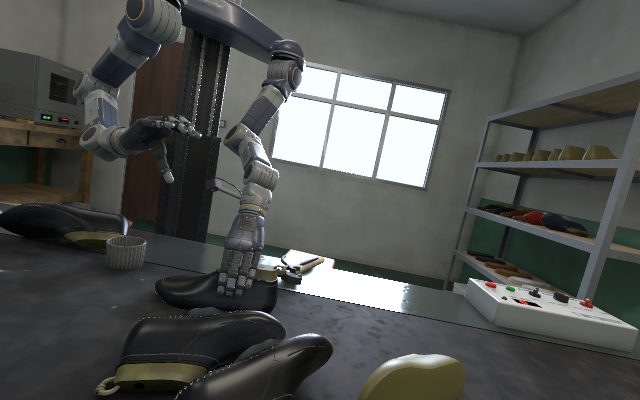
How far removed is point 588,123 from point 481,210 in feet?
2.997

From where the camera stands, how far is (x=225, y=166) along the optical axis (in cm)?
319.1

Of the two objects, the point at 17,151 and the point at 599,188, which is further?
the point at 17,151

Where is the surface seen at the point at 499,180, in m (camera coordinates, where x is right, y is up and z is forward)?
(1.812, 0.197, 2.890)

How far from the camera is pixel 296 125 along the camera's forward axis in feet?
10.372

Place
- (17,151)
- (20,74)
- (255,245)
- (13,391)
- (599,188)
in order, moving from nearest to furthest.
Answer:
(13,391) → (255,245) → (599,188) → (20,74) → (17,151)

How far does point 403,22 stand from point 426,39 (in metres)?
0.296

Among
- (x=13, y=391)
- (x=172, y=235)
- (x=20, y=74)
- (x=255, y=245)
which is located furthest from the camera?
(x=20, y=74)

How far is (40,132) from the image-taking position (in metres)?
2.445

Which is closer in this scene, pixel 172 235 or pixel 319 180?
pixel 172 235

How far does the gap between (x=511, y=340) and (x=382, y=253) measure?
2.569 meters

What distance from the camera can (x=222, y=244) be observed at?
3.006 m

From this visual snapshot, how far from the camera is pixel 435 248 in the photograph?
3.238 m

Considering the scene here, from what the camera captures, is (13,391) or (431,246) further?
(431,246)

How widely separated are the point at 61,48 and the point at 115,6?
2.471ft

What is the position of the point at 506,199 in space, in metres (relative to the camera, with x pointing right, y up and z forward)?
(1.774, 0.005, 2.723)

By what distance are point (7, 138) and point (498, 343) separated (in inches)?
130.70

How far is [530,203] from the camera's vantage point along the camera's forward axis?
2402 mm

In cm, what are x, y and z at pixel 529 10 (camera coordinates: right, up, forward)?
(185.5, 167.8, 253.5)

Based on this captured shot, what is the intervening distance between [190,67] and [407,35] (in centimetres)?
274.2

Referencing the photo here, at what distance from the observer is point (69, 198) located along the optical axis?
286.7 centimetres

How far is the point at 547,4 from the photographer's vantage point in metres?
2.417

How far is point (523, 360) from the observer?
2.081 ft
